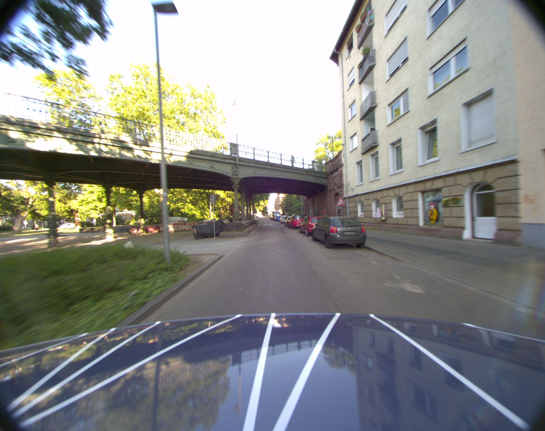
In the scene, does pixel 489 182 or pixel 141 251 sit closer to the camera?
pixel 141 251

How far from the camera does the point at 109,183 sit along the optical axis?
1619 centimetres

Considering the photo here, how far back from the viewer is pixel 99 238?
60.1 feet

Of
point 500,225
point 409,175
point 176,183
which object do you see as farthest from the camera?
point 176,183

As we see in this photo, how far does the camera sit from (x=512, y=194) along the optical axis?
21.5ft

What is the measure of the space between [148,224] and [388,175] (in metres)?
27.9

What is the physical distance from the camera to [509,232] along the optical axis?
21.8 ft

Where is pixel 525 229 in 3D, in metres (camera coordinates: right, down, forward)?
(8.28, 0.38, 6.29)

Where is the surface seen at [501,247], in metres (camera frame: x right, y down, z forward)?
(8.10, 1.05, 6.81)

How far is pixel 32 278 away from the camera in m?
3.47

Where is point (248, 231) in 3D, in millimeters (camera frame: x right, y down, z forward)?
(-2026, 1139, 15364)

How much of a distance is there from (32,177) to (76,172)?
348cm

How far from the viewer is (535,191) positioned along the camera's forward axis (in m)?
5.99

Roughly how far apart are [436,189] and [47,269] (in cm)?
1377

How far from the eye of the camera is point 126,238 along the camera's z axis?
57.5ft

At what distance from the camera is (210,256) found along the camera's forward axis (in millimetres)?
7590

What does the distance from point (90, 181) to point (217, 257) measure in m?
14.6

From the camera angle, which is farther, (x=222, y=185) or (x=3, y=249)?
(x=222, y=185)

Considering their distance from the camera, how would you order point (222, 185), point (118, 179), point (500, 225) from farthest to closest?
1. point (222, 185)
2. point (118, 179)
3. point (500, 225)

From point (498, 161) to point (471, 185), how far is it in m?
1.13

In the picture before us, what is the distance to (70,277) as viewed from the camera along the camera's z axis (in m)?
3.72

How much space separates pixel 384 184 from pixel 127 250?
47.3 ft

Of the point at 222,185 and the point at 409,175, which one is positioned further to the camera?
the point at 222,185
